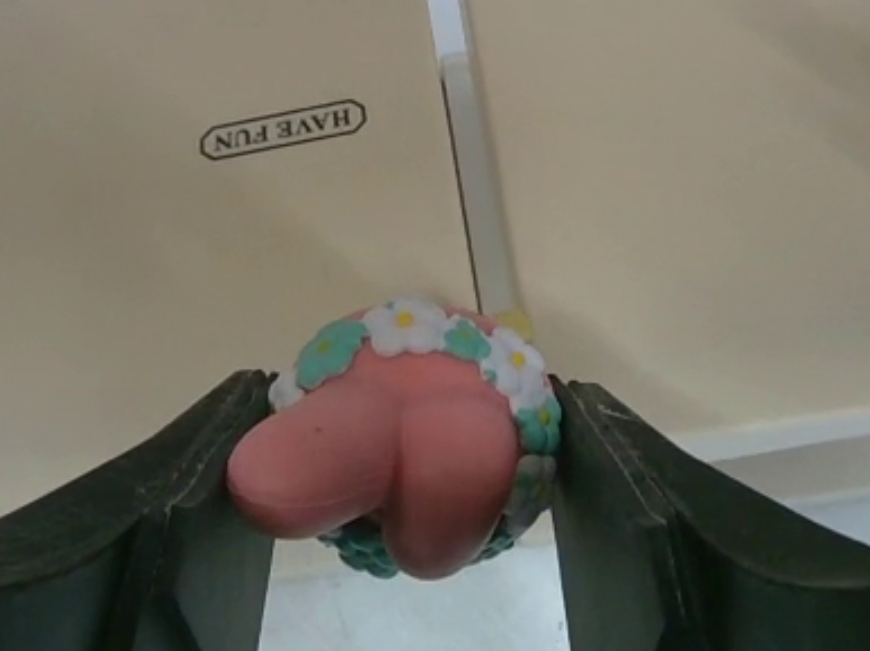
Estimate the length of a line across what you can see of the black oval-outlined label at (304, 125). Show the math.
True size ≈ 4.2 cm
Opposite edges: (198, 146), (366, 113)
Size in pixels = √((366 − 198)² + (146 − 113)²) = 171 px
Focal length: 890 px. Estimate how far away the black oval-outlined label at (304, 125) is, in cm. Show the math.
Distance from the camera = focal length × true size ÷ size in pixels = 890 × 4.2 ÷ 171 = 21.9 cm
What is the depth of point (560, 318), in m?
0.19
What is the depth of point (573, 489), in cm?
11.9
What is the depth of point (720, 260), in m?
0.19
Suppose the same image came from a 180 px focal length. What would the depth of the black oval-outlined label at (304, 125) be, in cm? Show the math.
Distance from the camera = focal length × true size ÷ size in pixels = 180 × 4.2 ÷ 171 = 4.4 cm
